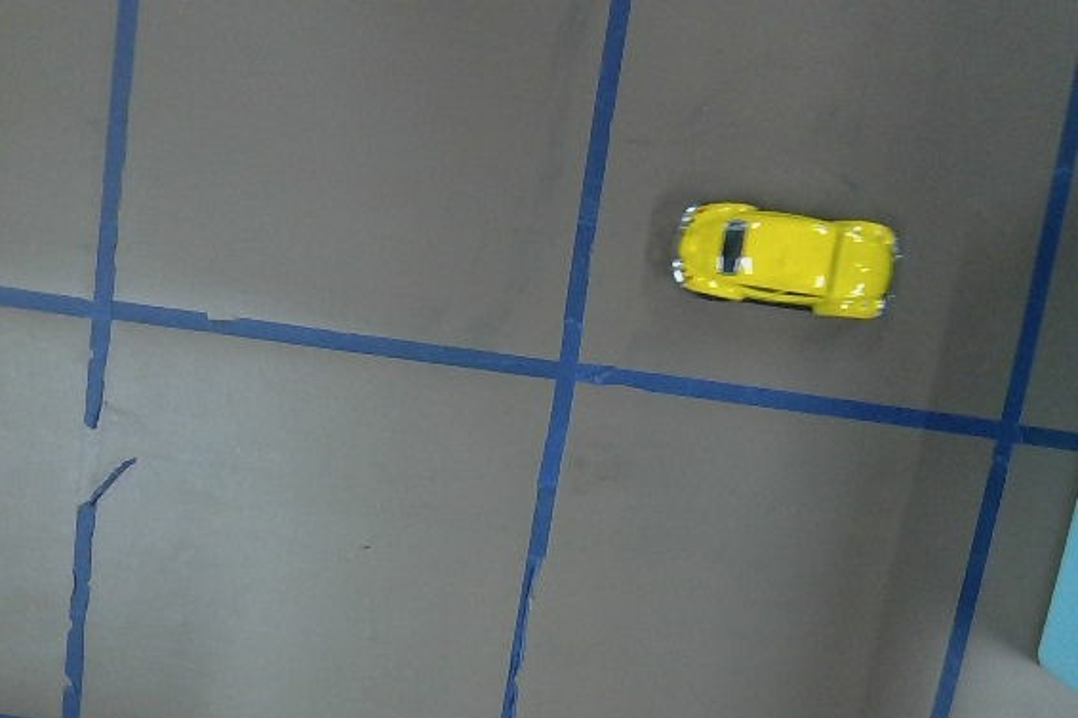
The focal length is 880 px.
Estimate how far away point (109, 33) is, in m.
0.44
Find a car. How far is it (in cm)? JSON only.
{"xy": [741, 252], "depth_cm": 44.4}
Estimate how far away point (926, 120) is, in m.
0.45
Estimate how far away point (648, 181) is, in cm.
45.3
